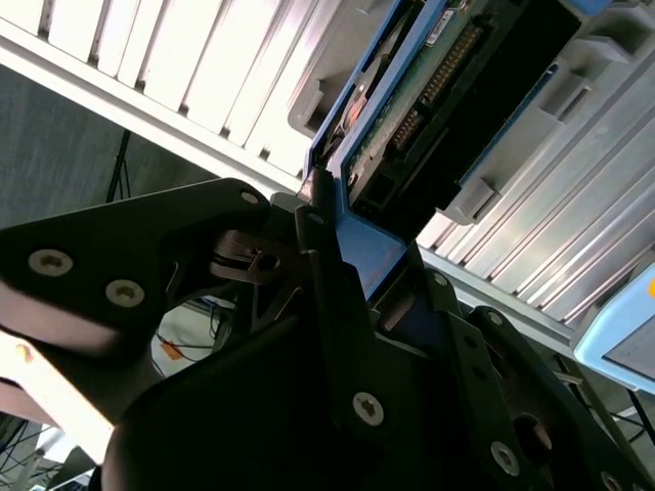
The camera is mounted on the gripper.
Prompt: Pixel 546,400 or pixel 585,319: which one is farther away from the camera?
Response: pixel 585,319

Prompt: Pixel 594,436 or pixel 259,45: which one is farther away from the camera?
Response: pixel 259,45

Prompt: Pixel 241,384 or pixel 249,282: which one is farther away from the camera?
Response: pixel 249,282

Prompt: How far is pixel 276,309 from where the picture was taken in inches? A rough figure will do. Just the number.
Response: 4

